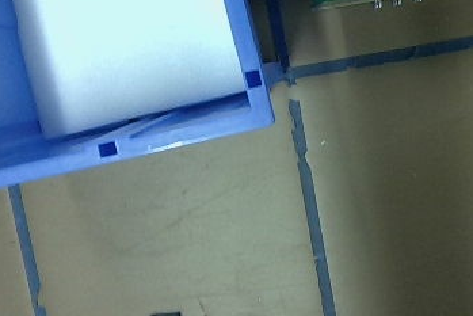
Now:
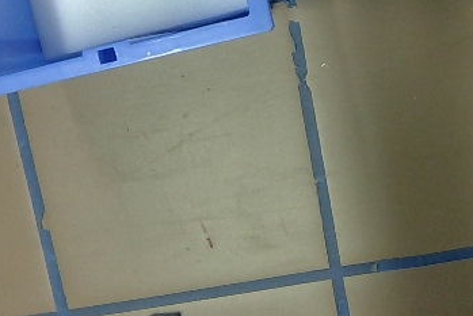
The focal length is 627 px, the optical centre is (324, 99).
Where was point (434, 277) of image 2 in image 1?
out of view
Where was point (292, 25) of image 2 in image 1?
[291, 103]
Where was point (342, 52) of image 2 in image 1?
[341, 130]
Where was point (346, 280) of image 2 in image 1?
out of view
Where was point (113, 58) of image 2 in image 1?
[113, 152]
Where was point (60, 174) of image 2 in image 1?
[57, 251]
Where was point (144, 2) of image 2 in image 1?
[144, 82]
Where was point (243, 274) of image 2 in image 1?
out of view
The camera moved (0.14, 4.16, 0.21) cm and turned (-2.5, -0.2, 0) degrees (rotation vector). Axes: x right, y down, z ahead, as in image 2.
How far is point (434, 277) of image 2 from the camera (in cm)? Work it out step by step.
Match in image 1: out of view, so can't triangulate
Depth ~ 54.2 cm
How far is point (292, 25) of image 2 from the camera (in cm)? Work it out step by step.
Match in image 1: (291, 103)
Lens distortion: small
With the camera's turn undone = (291, 103) rotated by (2.5, 0.2, 0) degrees = (293, 76)
Disparity in y = 76 - 25 = 51 px
Pixels from centre = 76 - 99 = -23 px
Depth = (focal length * move down - pixels from centre * move ahead) / disparity = (627 * 4.16 - (-23) * 0.21) / 51 = (2608.32 - (-4.83)) / 51 = 2613.15 / 51 = 51.2 cm
